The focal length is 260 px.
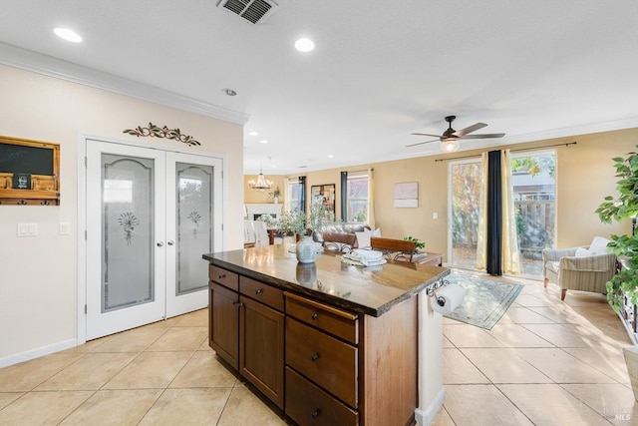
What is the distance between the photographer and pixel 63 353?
2461 mm

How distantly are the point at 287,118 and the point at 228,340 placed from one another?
10.0 feet

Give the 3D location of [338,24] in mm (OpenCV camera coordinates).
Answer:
(141, -1363, 1912)

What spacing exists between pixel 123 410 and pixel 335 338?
164cm

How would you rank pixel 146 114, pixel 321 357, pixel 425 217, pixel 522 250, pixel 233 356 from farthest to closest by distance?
pixel 425 217 > pixel 522 250 > pixel 146 114 > pixel 233 356 > pixel 321 357

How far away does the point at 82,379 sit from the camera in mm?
2096

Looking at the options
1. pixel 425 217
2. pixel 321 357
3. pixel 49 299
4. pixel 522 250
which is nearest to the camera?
pixel 321 357

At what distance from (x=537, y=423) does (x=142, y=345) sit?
328 cm

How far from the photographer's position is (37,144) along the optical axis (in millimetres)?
2363

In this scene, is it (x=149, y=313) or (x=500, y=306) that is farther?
(x=500, y=306)

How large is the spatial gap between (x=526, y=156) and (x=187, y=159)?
5.75 m

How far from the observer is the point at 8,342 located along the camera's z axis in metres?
2.27

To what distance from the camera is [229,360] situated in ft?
6.82

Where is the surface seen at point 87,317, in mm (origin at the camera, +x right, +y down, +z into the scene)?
(-2315, 1046, 2641)

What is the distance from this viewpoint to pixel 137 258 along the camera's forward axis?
2.97 meters

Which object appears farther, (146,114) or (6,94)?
(146,114)

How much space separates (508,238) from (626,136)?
7.20ft

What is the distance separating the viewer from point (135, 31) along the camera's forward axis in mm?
1997

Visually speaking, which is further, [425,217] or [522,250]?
[425,217]

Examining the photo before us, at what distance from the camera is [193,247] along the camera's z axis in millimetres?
3426

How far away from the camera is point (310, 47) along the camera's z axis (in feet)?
7.16

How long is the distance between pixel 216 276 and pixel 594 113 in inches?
209

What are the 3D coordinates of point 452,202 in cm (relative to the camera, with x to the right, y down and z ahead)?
(288, -24, 571)
